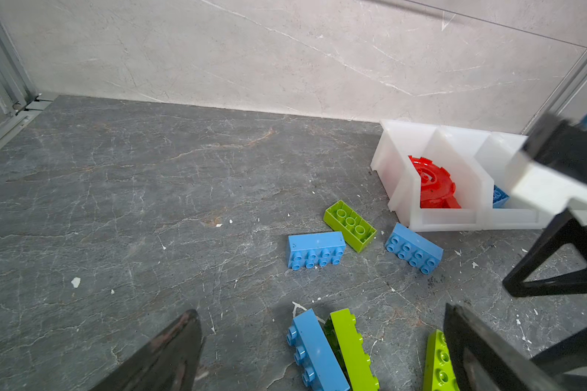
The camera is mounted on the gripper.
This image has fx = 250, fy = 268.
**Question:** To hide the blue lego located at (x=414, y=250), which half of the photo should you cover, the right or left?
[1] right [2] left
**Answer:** 1

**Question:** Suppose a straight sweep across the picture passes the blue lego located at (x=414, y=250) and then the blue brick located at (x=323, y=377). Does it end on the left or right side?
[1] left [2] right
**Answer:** 1

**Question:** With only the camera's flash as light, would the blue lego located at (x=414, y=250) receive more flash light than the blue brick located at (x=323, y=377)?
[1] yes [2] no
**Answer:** 2

